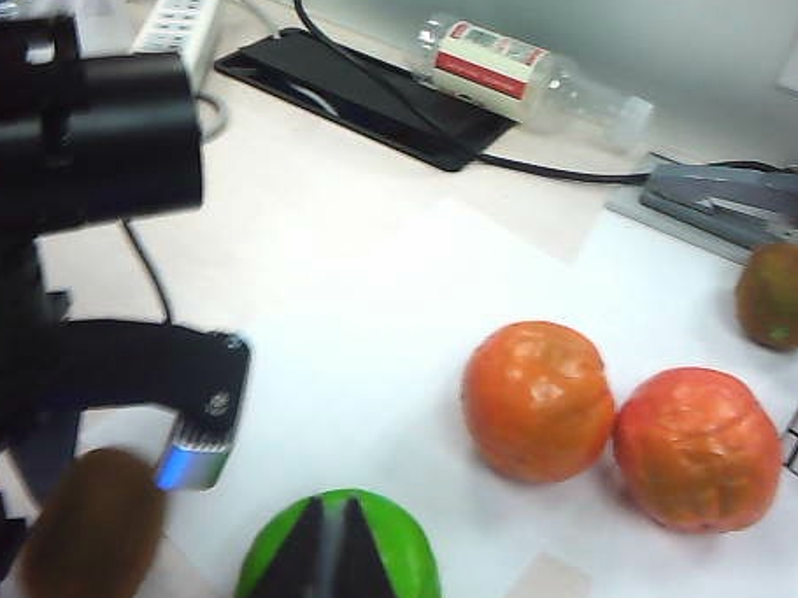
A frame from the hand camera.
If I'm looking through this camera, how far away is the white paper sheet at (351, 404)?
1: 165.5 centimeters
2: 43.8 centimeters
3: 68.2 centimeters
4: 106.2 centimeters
2: 43.8 centimeters
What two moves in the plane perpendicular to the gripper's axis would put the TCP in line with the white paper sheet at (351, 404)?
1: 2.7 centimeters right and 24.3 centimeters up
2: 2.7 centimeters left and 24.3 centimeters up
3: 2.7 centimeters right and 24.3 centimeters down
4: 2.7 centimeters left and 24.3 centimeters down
4: 2.7 centimeters left and 24.3 centimeters down
